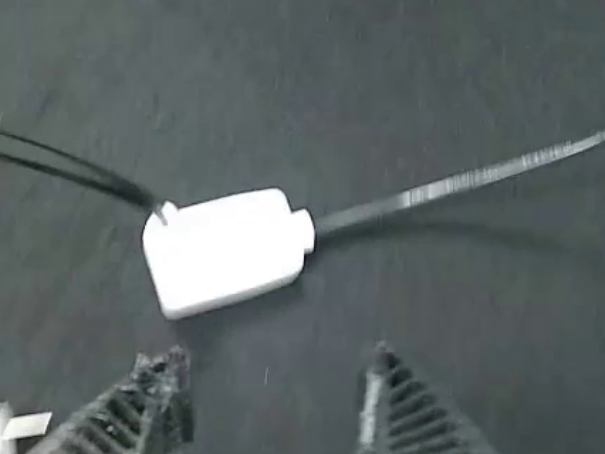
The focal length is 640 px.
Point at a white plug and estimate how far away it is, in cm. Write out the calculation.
Pixel: (219, 251)
Opposite edges: (149, 267), (311, 222)
Size in pixels = sqrt((311 - 149)**2 + (267 - 222)**2) = 168 px
Actual size ~ 5.7 cm
Distance = focal length * actual size / size in pixels = 640 * 5.7 / 168 = 21.7 cm
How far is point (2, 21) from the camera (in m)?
0.243
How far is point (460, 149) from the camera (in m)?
0.243
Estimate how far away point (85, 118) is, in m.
0.235
